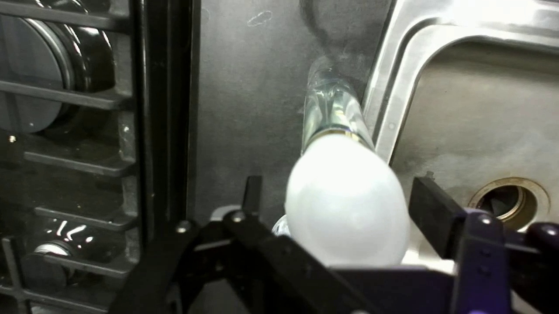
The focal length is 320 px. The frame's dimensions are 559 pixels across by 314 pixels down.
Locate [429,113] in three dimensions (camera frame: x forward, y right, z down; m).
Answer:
(0.447, 0.209, -0.062)

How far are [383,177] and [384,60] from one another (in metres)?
0.212

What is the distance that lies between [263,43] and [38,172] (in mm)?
298

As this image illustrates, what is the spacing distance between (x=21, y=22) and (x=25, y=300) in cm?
28.7

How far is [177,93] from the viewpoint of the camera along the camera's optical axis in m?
0.330

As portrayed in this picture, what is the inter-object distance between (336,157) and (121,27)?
0.671 ft

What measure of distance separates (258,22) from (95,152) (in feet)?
0.715

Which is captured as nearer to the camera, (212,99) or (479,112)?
(212,99)

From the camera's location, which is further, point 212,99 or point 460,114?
point 460,114

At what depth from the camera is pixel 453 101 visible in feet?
1.435

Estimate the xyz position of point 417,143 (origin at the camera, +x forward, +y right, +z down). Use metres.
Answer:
(0.466, 0.200, -0.021)

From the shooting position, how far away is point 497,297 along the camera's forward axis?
0.075 metres

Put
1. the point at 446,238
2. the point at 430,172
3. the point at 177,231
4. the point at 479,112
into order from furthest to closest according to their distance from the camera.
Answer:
the point at 430,172 → the point at 479,112 → the point at 446,238 → the point at 177,231

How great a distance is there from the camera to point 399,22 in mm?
291

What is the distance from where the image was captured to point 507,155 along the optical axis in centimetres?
45.8

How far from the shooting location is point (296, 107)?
337mm

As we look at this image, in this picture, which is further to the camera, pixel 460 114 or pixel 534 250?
pixel 460 114

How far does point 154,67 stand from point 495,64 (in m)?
0.410

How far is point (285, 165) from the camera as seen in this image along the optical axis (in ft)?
1.201

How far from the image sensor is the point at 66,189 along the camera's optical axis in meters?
0.373

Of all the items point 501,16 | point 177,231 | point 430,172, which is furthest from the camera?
point 430,172

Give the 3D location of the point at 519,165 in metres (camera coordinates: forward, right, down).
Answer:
(0.461, 0.345, 0.011)

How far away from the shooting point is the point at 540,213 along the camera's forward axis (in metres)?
0.487
